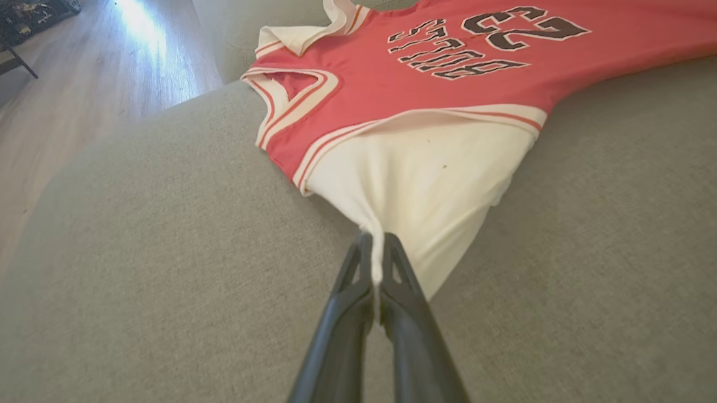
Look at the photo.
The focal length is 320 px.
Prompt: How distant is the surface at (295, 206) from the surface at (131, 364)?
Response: 4.9 in

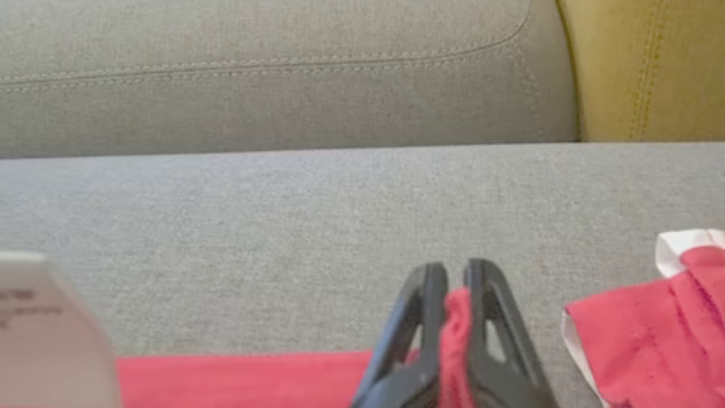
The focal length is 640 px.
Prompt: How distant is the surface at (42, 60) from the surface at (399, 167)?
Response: 12.2 in

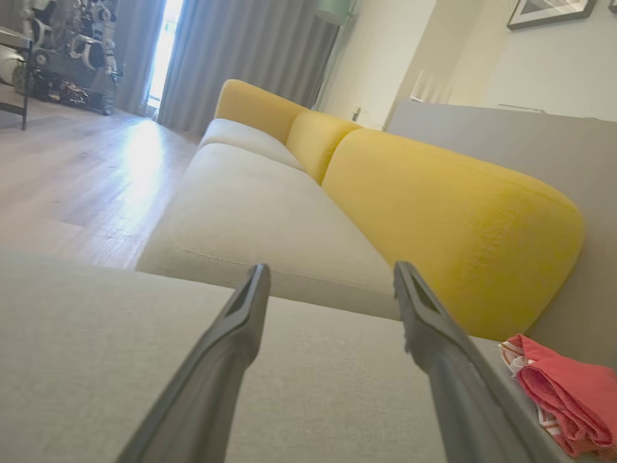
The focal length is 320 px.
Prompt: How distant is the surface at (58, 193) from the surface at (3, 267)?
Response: 45.5 in

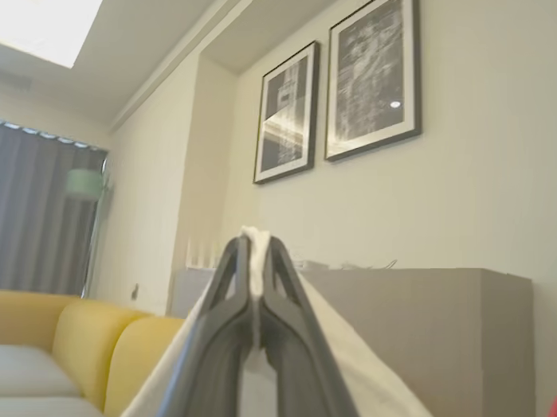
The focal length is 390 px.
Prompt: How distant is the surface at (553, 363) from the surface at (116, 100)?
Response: 138.3 in

